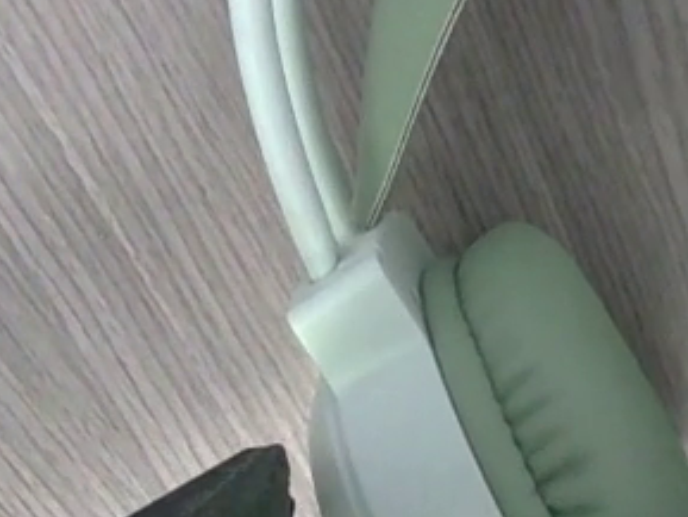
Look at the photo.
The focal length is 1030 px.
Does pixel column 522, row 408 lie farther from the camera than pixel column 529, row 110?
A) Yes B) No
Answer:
B)
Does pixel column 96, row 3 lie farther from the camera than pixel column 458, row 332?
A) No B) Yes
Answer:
B)
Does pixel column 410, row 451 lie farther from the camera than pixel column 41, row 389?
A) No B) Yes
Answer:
A)
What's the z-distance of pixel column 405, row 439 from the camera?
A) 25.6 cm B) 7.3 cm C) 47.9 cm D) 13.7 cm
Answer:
D)
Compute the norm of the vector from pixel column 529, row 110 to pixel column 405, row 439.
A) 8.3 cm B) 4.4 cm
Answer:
A)
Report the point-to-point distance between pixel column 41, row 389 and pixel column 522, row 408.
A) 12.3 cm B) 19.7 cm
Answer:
A)
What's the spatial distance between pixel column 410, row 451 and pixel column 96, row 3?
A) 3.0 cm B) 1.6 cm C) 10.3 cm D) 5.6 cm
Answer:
C)
